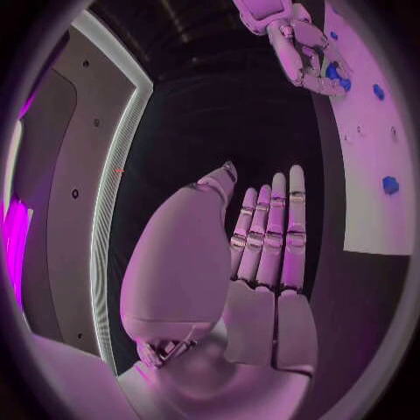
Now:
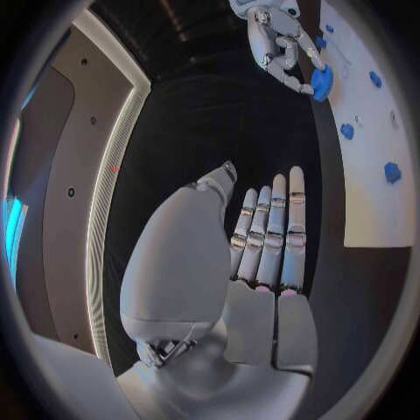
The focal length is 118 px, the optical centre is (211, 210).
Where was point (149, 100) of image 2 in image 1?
[151, 101]
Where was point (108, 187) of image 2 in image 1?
[112, 189]
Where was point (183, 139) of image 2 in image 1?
[186, 140]
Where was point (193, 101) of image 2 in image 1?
[196, 102]
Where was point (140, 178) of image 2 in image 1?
[144, 179]
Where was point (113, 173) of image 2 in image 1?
[116, 175]
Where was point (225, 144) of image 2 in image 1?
[228, 145]
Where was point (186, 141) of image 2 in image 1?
[190, 142]
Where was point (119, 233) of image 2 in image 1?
[123, 234]
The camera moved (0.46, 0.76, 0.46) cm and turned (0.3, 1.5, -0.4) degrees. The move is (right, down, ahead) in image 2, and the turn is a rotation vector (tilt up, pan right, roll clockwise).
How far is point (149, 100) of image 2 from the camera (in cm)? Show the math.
Match in image 1: (151, 101)
Lens distortion: too large to triangulate
Estimated depth ≈ 114.9 cm
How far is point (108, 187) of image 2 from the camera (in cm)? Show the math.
Match in image 1: (112, 189)
Lens distortion: too large to triangulate
Estimated depth ≈ 99.7 cm
